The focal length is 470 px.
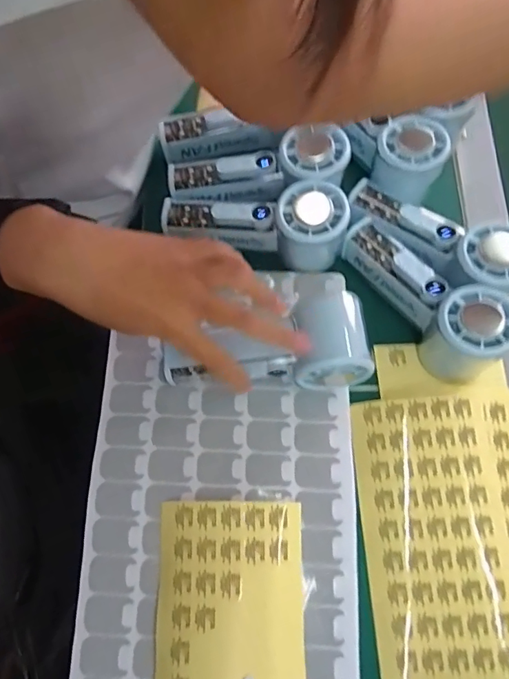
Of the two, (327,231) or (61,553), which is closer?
(327,231)

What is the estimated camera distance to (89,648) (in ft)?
0.96

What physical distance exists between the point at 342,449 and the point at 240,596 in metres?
0.13

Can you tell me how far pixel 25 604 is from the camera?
16.92 inches

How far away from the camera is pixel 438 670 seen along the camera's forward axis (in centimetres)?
30.6

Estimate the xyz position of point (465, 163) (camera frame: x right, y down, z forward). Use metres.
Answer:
(0.282, -0.226, 0.691)

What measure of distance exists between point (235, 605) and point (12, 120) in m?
0.37

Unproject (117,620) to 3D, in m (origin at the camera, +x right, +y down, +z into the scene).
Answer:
(-0.097, 0.202, 0.302)

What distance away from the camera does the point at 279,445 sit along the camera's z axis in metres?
0.36

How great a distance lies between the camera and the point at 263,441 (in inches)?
14.04

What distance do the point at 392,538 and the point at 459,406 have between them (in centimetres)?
11.5

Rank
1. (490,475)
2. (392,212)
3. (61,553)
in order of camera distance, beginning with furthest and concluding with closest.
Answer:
1. (61,553)
2. (392,212)
3. (490,475)

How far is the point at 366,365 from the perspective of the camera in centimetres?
33.8

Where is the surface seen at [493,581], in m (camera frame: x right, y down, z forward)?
(0.168, 0.176, 0.325)

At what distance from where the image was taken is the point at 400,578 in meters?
0.33

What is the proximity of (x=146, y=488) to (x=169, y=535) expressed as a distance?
3.9 centimetres

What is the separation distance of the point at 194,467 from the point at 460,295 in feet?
0.78

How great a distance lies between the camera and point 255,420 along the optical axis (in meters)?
0.36

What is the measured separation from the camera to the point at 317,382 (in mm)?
362

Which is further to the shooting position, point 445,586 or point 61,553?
point 61,553

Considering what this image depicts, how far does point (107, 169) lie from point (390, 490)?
332 millimetres

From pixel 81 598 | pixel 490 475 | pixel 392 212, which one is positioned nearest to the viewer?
pixel 81 598
